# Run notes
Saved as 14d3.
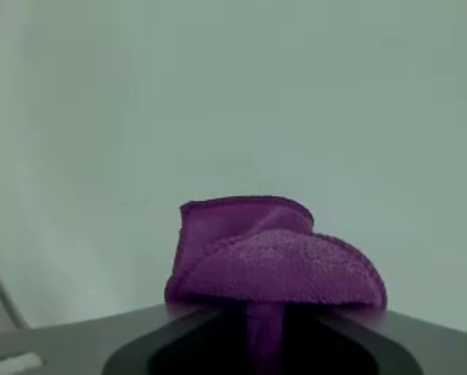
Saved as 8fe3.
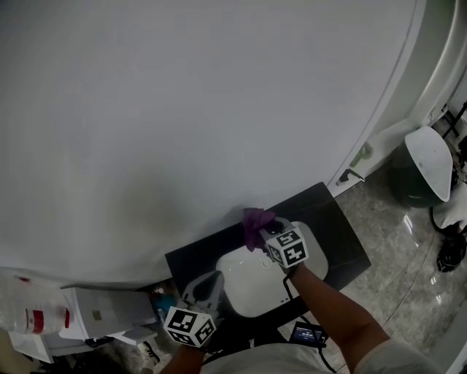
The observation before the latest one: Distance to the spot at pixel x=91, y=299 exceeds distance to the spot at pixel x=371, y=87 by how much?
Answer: My estimate is 5.7 inches.
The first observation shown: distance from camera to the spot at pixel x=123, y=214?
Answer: The spot at pixel x=123, y=214 sits about 9.0 inches away.
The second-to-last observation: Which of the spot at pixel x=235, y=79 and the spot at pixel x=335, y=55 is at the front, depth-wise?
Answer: That would be the spot at pixel x=335, y=55.
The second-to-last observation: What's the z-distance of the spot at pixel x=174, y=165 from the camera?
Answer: 7.6 inches.
